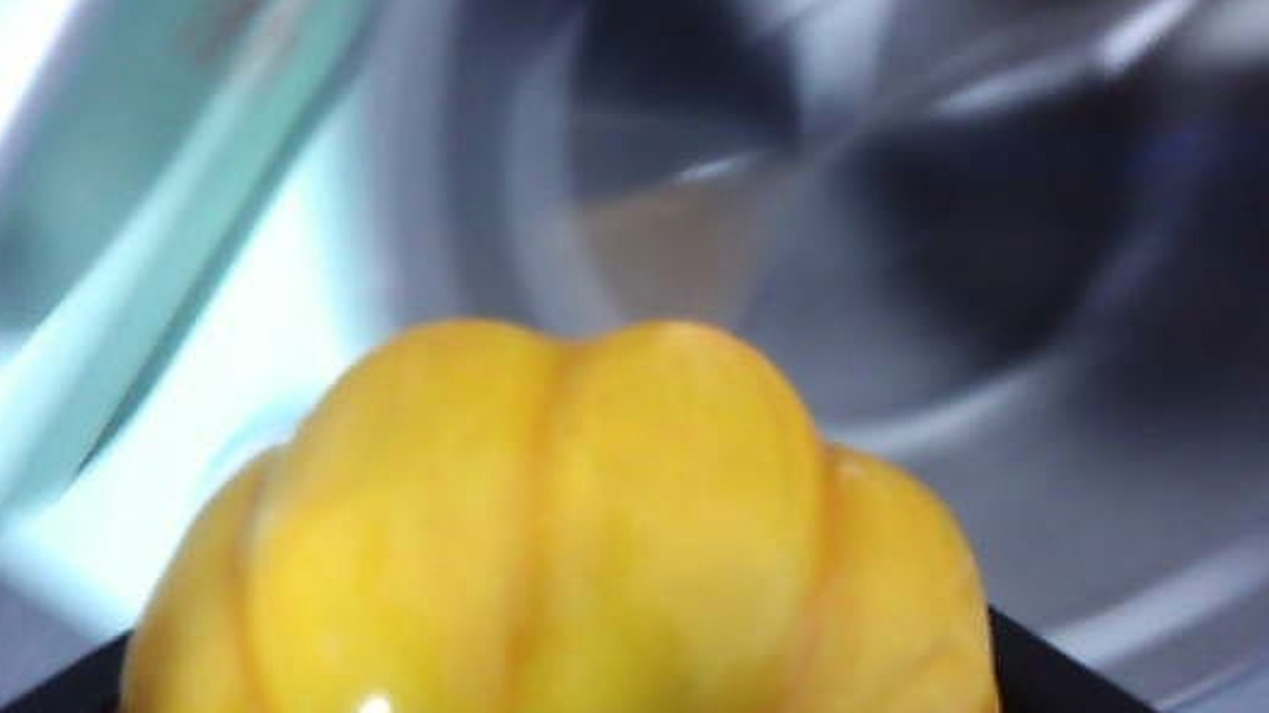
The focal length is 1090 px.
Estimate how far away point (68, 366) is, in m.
0.198
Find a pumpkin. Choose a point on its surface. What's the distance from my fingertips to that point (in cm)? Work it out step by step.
Where the fingertips would meet: at (571, 623), depth ≈ 12.3 cm
Pumpkin: at (569, 632), depth ≈ 7.5 cm
Forward = object depth - fingertip depth = 7.5 - 12.3 = -4.8 cm
Right of the fingertips ≈ -0.1 cm
Down from the fingertips ≈ -1.1 cm
Total distance = √(forward² + right² + down²) = √((-4.8)² + (-0.1)² + (-1.1)²) = 4.9 cm
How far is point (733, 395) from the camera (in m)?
0.091
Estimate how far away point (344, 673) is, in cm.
7.5
